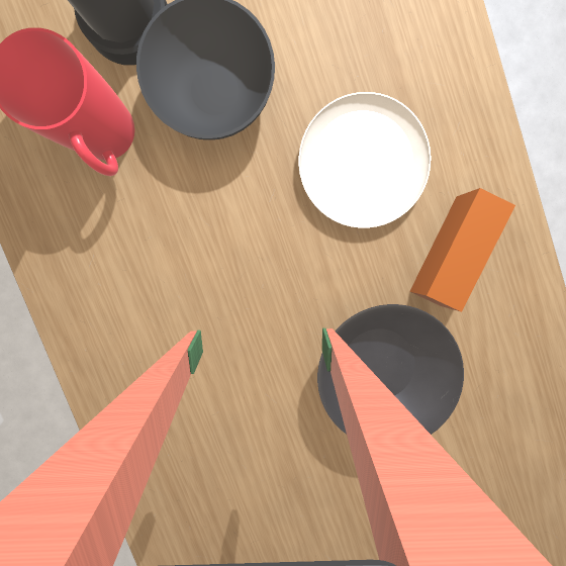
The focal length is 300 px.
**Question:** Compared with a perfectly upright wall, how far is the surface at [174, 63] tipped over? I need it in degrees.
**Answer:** Approximately 47°.

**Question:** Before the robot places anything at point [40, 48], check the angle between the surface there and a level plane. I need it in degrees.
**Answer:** Approximately 89°.

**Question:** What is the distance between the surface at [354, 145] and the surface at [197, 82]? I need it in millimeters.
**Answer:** Approximately 178 millimeters.

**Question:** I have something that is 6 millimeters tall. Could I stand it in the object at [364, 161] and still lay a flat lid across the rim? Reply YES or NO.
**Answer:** YES.

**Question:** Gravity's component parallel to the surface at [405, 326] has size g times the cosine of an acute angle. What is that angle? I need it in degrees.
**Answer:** Approximately 48°.

